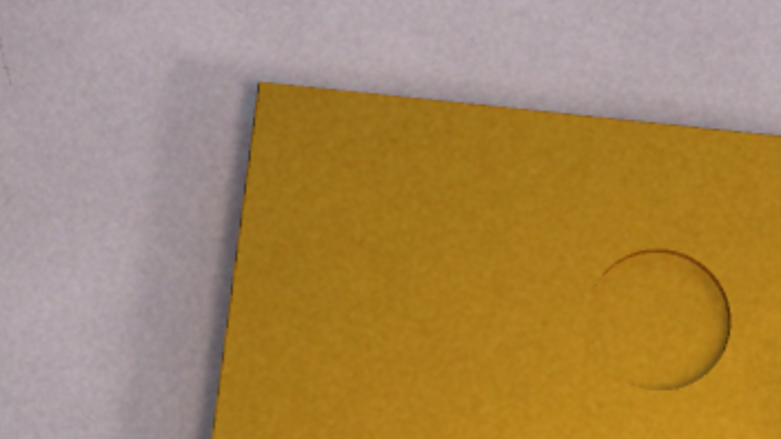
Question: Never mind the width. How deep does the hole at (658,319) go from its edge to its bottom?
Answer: 3 millimetres

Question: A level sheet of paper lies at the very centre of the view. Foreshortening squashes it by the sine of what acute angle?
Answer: 76 degrees

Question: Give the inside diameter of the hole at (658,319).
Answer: 26 millimetres

